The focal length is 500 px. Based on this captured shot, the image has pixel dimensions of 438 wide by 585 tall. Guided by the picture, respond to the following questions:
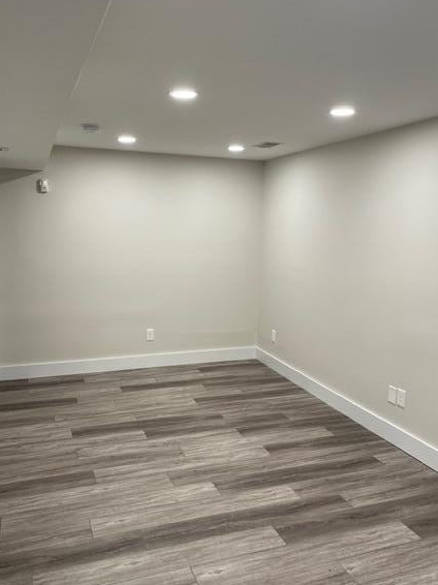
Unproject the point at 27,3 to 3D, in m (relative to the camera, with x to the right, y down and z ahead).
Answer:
(-0.43, -0.65, 1.12)

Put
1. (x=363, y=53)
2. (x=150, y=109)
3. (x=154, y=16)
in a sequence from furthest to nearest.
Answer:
(x=150, y=109)
(x=363, y=53)
(x=154, y=16)

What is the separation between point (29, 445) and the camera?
11.7 ft

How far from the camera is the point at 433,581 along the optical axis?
2296mm

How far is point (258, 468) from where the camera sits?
130 inches

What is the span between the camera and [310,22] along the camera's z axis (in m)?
1.69

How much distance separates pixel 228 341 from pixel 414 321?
2611 mm

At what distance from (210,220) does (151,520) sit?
3.37 m

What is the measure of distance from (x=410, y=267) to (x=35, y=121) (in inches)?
99.9

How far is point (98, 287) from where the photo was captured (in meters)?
5.11

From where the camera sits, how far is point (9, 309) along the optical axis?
4811mm

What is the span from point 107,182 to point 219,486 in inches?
124

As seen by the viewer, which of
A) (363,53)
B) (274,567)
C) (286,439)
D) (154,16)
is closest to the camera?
(154,16)

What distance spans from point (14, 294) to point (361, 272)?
3191 mm

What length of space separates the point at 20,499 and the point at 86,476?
1.35 ft

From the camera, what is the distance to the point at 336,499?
116 inches

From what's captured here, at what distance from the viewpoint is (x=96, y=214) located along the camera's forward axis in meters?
4.99

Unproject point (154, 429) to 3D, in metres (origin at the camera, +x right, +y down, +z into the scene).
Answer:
(-0.50, 1.06, 3.91)

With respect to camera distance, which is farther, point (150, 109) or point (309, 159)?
point (309, 159)

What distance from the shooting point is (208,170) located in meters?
5.32

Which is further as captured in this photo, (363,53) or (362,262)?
(362,262)

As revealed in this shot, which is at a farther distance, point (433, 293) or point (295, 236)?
point (295, 236)

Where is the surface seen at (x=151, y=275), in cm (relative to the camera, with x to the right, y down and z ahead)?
(-71, -18, 529)
